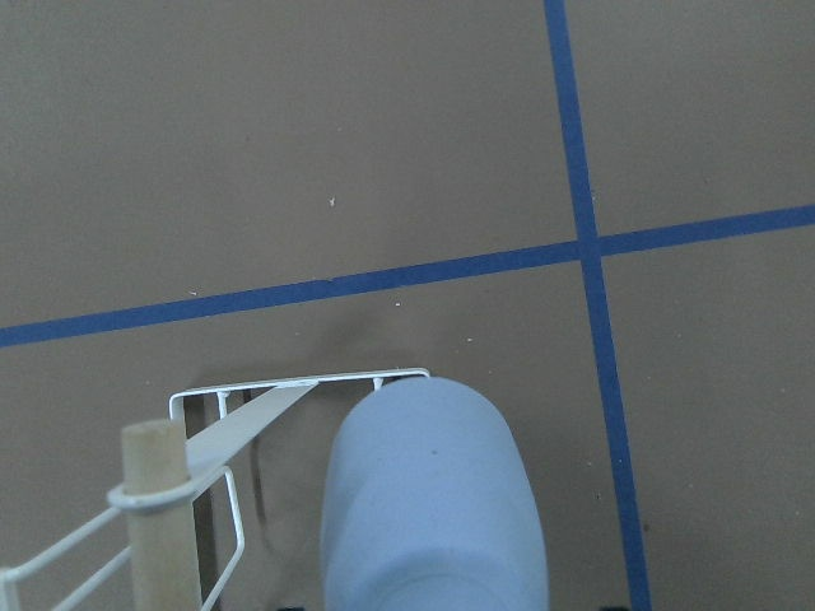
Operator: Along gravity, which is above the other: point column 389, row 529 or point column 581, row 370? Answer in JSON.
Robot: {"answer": "point column 389, row 529"}
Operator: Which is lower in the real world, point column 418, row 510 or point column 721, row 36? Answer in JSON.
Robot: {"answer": "point column 721, row 36"}
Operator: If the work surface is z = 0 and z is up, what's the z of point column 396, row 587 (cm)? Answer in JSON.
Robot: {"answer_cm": 17.0}
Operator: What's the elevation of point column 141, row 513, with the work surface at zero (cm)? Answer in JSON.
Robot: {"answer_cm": 17.4}
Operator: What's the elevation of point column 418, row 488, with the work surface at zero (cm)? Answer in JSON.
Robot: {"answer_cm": 14.8}
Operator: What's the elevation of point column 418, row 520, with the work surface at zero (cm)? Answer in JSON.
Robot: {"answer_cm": 15.8}
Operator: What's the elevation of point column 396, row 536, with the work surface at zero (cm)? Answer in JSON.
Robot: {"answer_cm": 16.0}
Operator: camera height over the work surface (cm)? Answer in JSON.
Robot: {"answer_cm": 31.0}
